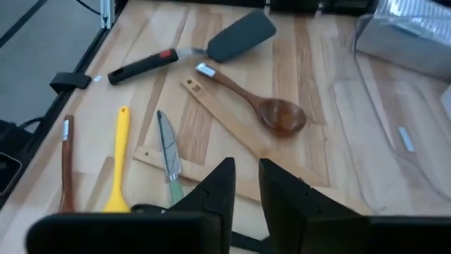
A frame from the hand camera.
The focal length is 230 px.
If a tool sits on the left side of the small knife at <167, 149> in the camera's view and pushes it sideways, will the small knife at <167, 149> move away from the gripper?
No
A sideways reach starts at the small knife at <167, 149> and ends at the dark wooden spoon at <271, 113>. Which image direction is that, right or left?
Right
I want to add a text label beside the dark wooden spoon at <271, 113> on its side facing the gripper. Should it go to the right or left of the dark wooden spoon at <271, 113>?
Left
